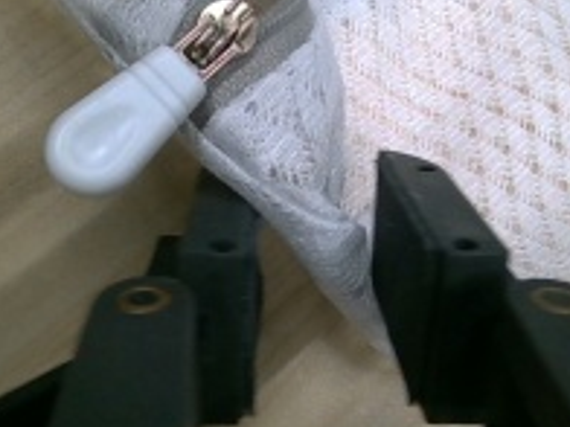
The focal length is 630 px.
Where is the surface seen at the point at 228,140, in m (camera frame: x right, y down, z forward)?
(-0.009, -0.011, 0.097)

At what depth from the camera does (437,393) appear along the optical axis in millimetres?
80

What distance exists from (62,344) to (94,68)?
0.156 ft

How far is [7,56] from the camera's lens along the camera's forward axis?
0.353 ft

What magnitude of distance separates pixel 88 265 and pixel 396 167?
0.05m

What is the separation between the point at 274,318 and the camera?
0.367ft

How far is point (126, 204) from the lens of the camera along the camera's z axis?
10.9 centimetres

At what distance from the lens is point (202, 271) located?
0.08 metres

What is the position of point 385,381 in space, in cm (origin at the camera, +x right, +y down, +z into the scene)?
(1.8, 3.1, 11.5)

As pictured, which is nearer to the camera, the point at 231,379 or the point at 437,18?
the point at 231,379

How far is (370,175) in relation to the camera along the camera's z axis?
10.7 centimetres

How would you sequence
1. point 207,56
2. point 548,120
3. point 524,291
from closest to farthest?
point 524,291
point 207,56
point 548,120

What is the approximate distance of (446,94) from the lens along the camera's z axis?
111 mm

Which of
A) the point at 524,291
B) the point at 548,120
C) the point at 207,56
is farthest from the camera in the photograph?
the point at 548,120

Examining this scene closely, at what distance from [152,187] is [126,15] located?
29mm

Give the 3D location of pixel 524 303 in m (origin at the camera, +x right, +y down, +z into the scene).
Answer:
(0.027, 0.010, 0.071)

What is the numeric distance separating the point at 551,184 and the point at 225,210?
64mm

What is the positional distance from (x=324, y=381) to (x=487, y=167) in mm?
48

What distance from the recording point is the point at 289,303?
0.11 meters

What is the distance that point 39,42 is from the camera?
10.9 cm

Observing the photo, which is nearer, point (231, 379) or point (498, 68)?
point (231, 379)

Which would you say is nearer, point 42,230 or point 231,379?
point 231,379

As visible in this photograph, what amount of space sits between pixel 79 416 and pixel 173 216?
0.193ft
